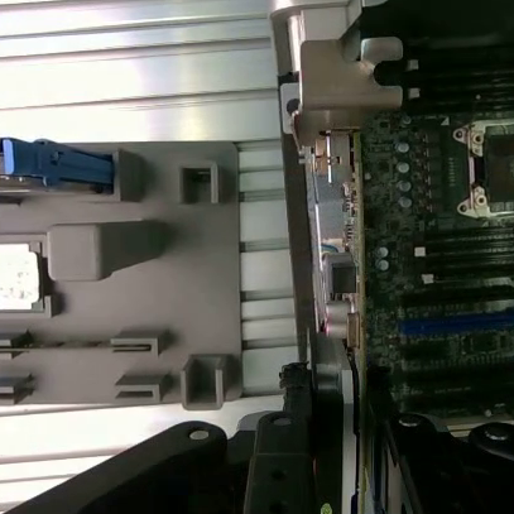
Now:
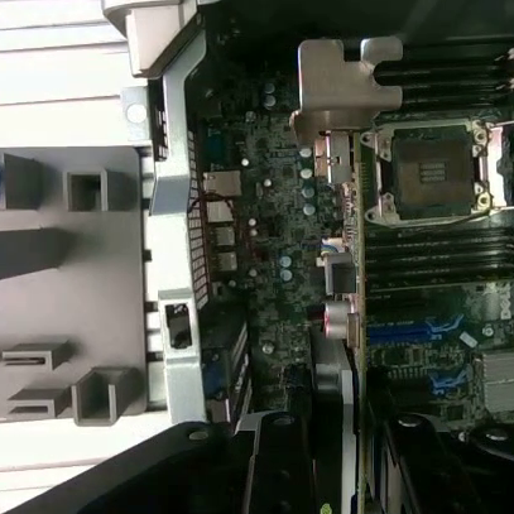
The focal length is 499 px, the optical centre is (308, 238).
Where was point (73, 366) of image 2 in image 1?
[174, 353]
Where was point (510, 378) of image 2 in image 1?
out of view
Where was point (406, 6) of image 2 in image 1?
out of view
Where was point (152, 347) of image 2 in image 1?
[247, 336]
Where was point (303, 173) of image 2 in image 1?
[400, 167]
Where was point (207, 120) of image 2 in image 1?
hidden
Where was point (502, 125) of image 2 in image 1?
out of view
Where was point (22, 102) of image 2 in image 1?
[123, 99]
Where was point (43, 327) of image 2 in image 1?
[143, 316]
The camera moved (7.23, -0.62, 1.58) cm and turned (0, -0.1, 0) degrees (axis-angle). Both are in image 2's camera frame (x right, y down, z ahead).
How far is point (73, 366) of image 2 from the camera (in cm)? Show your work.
Same point in image 1: (174, 353)
Lens distortion: small
Without the rotation = (174, 353) rotated by (0, 0.1, 0) degrees = (175, 353)
Parallax in x = 175 - 73 = 102 px
Pixels from centre = 175 - 308 = -133 px
Depth = (focal length * move right - pixels from centre * move ahead) / parallax = (499 * 7.23 - (-133) * 1.58) / 102 = (3607.77 - (-210.14)) / 102 = 3817.91 / 102 = 37.4 cm
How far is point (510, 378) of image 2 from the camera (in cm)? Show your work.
Same point in image 1: out of view, so can't triangulate
Depth by eye: about 36.8 cm
